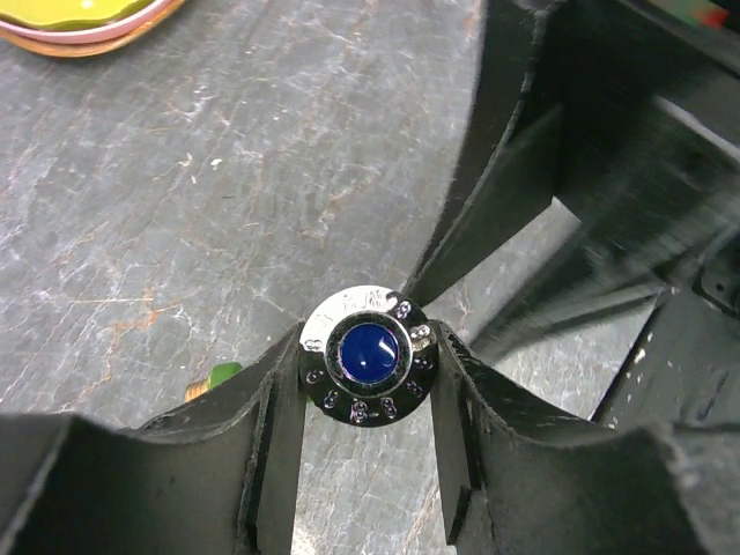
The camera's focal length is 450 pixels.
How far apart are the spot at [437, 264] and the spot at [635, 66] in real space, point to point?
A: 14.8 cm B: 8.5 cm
B: 8.5 cm
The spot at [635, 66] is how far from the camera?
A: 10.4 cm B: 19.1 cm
A: 10.4 cm
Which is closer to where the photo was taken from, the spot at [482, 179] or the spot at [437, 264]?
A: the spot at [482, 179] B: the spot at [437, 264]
A: the spot at [482, 179]
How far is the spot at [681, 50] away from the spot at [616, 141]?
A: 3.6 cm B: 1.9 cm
A: 3.6 cm
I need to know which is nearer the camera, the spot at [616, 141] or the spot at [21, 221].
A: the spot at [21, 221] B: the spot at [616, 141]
B: the spot at [616, 141]
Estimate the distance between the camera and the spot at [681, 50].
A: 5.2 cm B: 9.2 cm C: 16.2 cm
B: 9.2 cm
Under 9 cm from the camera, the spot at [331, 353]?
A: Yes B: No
B: No
